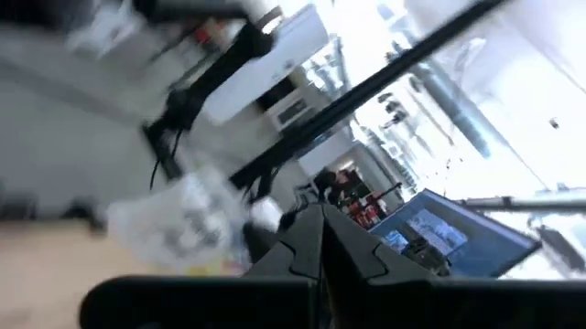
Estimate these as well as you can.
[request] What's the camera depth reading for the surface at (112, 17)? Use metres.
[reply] 2.41 m
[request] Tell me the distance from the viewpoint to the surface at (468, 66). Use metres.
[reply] 3.22 m
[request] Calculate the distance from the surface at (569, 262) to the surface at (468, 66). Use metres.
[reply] 2.11 m
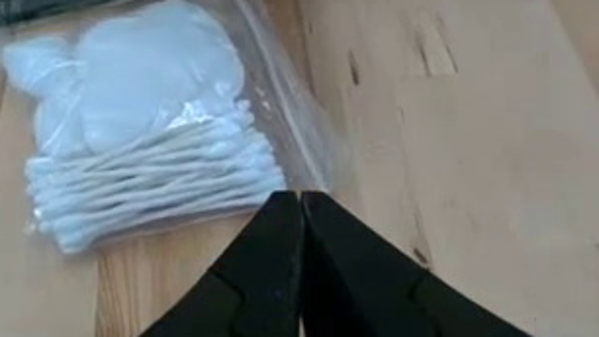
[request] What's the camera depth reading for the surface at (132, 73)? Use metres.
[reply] 0.22 m
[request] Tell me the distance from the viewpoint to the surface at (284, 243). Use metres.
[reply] 0.08 m
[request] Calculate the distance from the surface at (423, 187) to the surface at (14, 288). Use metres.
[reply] 0.14 m
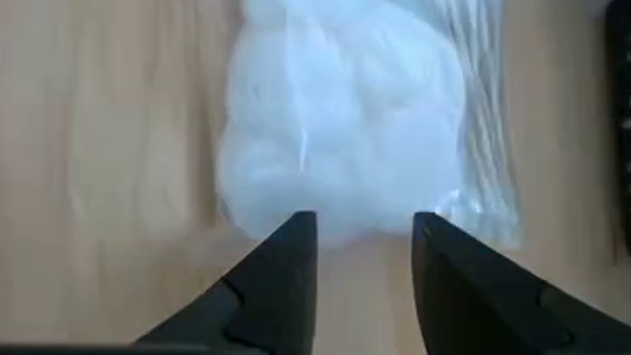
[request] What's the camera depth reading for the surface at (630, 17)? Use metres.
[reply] 0.17 m
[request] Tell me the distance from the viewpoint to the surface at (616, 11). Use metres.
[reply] 0.18 m
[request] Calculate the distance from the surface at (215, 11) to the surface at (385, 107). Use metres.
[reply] 0.05 m
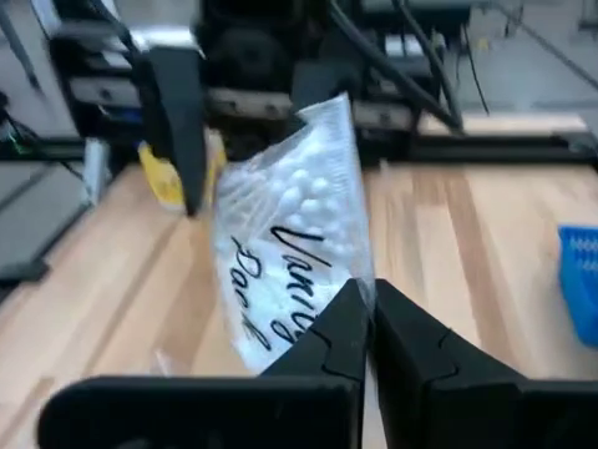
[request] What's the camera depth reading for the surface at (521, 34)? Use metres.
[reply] 3.78 m
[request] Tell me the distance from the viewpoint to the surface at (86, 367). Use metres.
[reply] 0.38 m
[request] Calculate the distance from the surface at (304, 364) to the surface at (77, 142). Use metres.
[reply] 0.77 m
